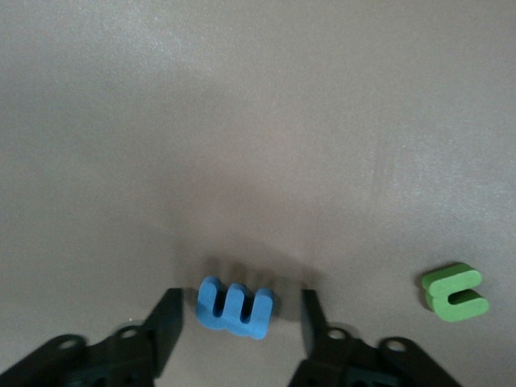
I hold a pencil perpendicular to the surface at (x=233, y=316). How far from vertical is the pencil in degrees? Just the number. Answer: 6
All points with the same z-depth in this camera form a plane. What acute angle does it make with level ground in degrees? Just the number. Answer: 9
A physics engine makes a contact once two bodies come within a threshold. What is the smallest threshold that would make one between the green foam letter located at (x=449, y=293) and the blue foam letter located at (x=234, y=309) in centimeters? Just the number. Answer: 7.1
